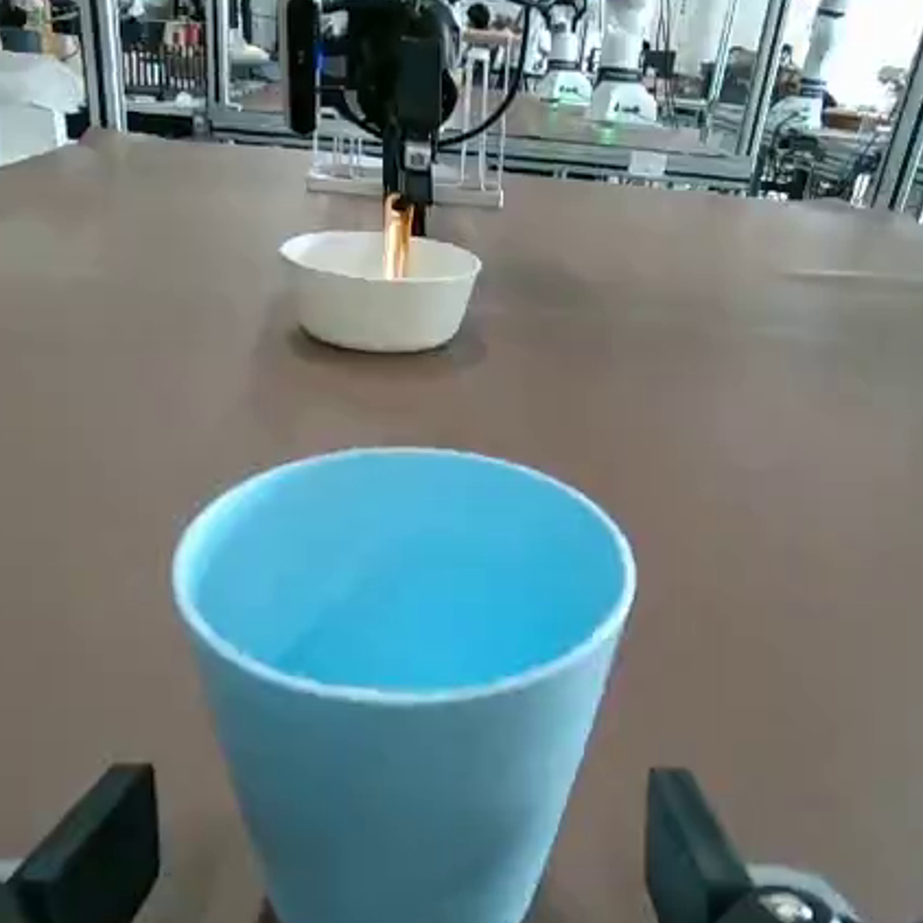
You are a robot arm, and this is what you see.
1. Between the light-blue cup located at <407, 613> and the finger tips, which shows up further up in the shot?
The light-blue cup located at <407, 613>.
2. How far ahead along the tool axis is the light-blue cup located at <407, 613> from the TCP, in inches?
1.1 in.
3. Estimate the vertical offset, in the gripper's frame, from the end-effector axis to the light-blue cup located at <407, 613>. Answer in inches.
1.0 in up.
